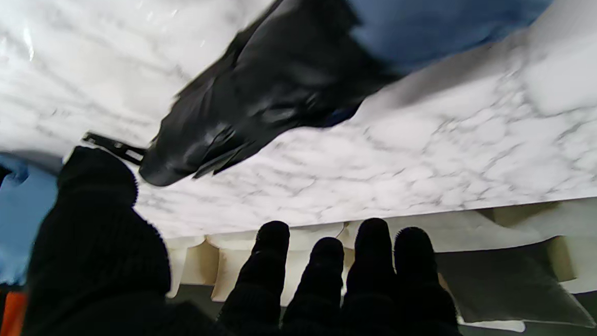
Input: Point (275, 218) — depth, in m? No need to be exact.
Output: 0.48
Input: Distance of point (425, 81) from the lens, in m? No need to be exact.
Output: 0.17
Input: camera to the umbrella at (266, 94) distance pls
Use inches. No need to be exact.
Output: 4
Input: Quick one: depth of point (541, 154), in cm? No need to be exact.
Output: 25
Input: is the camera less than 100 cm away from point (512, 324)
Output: yes
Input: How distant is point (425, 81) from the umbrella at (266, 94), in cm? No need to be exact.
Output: 11
